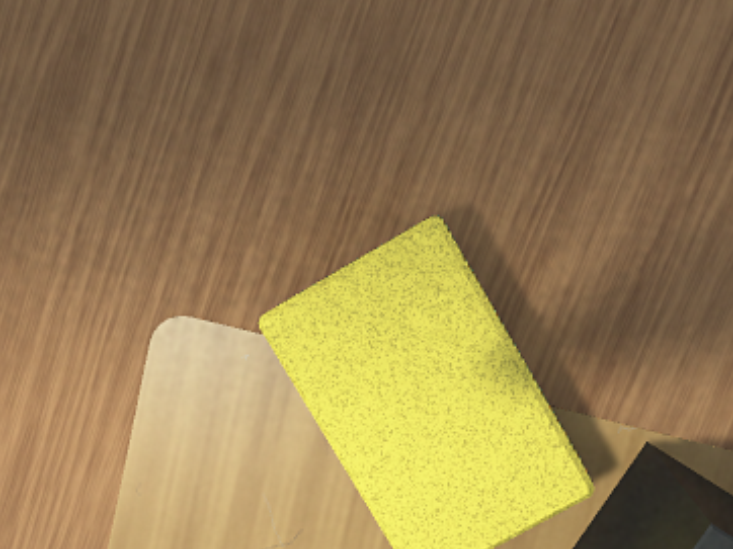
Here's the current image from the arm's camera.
depth of the spot at (61, 379) relative to the spot at (525, 527), how much more
Approximately 4.1 centimetres.

depth of the spot at (298, 515) relative to the spot at (557, 426), how much more
Approximately 3.9 centimetres.

How far does the sponge @ (428, 402) lie from the point of view of this shot?
Approximately 25.7 centimetres.

Is the spot at (470, 59) in excess of 60 centimetres from the lens?
Nope.

depth from camera for the spot at (470, 394)
Approximately 25.5 centimetres.

